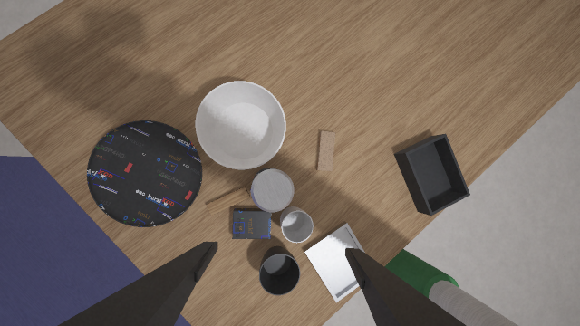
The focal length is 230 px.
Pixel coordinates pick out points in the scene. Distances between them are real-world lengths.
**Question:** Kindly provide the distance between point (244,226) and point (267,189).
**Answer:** approximately 132 millimetres

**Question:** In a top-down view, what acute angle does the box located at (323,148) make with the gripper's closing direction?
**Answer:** approximately 88°

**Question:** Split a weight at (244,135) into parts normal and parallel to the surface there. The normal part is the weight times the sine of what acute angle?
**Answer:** approximately 90°

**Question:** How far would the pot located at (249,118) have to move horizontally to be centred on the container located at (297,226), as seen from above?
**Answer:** approximately 203 millimetres

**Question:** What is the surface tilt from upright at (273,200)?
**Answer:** approximately 90°

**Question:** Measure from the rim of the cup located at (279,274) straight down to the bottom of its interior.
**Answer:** approximately 56 millimetres

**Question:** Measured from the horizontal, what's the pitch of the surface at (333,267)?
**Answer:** approximately 0°

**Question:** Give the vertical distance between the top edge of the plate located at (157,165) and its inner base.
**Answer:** approximately 15 millimetres

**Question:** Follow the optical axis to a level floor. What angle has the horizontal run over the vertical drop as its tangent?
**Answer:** approximately 8°

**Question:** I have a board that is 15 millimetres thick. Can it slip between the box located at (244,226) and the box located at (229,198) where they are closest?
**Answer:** no

